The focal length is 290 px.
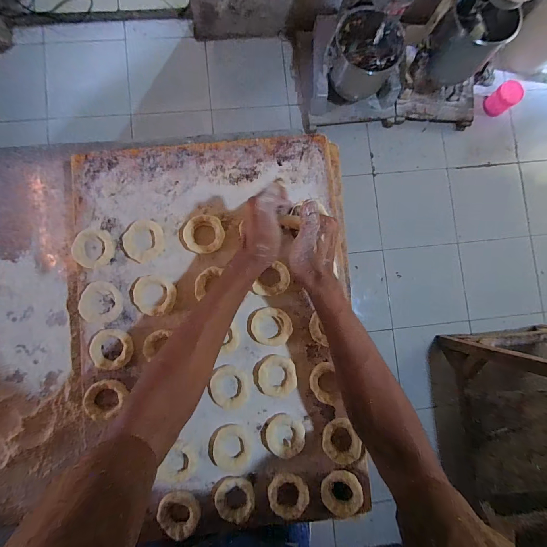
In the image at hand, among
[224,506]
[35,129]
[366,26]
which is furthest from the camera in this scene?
[35,129]

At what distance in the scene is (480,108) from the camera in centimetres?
156.5

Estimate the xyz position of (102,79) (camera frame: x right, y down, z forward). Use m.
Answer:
(-0.857, -0.975, 1.448)

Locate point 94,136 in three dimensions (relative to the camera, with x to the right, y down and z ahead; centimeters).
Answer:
(-87.4, -66.9, 140.8)

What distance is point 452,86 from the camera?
4.653ft

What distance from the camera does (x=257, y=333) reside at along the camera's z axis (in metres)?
0.451

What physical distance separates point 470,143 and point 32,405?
83.33 inches

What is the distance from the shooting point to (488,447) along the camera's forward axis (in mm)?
1254

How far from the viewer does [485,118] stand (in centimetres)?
156.7

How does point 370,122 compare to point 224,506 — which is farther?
point 370,122

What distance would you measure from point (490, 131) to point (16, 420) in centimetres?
220.7

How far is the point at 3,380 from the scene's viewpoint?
0.486 meters

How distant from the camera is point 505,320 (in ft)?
4.854

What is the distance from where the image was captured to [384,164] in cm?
147.6

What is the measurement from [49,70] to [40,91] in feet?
0.362

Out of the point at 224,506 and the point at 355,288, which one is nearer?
the point at 224,506

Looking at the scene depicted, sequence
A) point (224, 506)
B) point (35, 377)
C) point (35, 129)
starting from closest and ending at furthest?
1. point (224, 506)
2. point (35, 377)
3. point (35, 129)

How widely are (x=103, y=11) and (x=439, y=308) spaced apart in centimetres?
225.9

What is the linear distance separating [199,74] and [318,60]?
1.933 feet

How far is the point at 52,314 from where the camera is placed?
0.500m

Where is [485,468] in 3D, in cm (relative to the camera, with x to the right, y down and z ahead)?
(94.1, 86.7, 128.4)

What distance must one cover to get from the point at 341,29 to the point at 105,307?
4.583 ft

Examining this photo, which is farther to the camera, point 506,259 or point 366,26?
point 506,259
